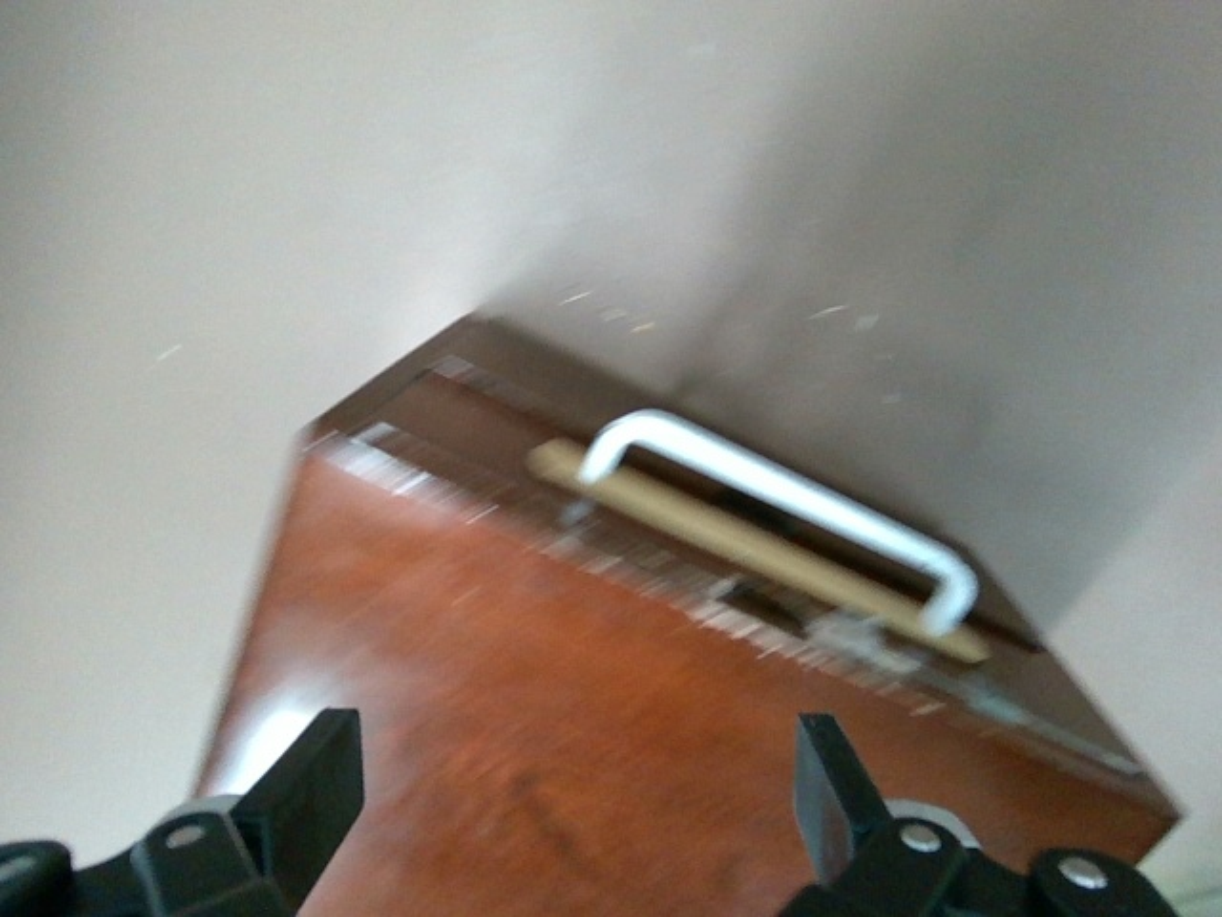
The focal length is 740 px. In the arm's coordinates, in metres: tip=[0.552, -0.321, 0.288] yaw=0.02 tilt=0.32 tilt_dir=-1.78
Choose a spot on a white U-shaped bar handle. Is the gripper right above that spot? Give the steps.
White U-shaped bar handle: at (655, 430)
Where the gripper would land: (605, 547)
Offset right in the image ≈ 0.015 m
Offset up in the image ≈ 0.025 m
Image right, in the arm's axes = (cos(yaw), sin(yaw)) = (cos(0.02), sin(0.02)) = (1.000, 0.020)
Image up, in the arm's axes = (-sin(yaw), cos(yaw)) = (-0.020, 1.000)
Move = offset right · image right + offset up · image up = 0.015 · (1.000, 0.020) + 0.025 · (-0.020, 1.000) = (0.014, 0.025) m
Target = tip + move = (0.552, -0.321) + (0.014, 0.025) = (0.566, -0.296) m
Length of the move = √(0.014² + 0.025²) = 0.029 m
Lined up (within 0.02 m)? 0.029 ≥ 0.02, so no
